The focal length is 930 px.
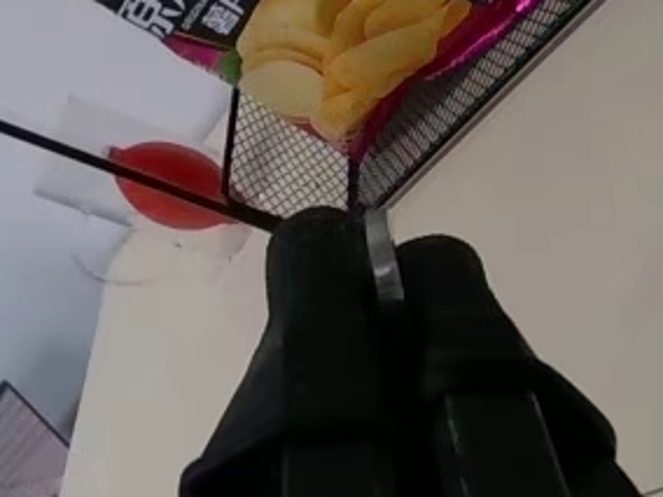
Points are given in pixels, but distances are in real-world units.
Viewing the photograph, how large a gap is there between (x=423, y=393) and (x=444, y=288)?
0.048 feet

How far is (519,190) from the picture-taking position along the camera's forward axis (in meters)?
0.312

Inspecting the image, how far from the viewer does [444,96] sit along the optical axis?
36.9cm

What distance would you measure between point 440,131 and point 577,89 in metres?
0.071

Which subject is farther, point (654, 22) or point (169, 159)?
point (169, 159)

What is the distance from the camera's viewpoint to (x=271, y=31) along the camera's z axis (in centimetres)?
33.0

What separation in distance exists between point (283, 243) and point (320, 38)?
24.8 centimetres

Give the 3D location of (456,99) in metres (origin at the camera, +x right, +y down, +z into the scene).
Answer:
(0.048, -0.058, 0.358)

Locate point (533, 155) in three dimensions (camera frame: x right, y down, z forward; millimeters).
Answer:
(68, -31, 312)

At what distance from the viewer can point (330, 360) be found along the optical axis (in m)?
0.073

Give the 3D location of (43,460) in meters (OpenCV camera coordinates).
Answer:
(-0.344, 0.253, 1.083)

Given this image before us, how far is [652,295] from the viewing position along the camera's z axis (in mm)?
242

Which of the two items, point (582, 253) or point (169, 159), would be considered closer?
point (582, 253)

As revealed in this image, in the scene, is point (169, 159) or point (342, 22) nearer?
point (342, 22)

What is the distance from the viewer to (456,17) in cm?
33.4

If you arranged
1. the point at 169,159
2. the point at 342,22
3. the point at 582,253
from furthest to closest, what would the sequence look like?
1. the point at 169,159
2. the point at 342,22
3. the point at 582,253

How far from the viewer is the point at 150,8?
33.1 centimetres

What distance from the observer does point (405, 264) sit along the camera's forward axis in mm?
89

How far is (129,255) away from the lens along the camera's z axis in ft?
2.706

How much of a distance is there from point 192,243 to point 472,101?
0.262 metres

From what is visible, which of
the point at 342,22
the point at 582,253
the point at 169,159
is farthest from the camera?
the point at 169,159
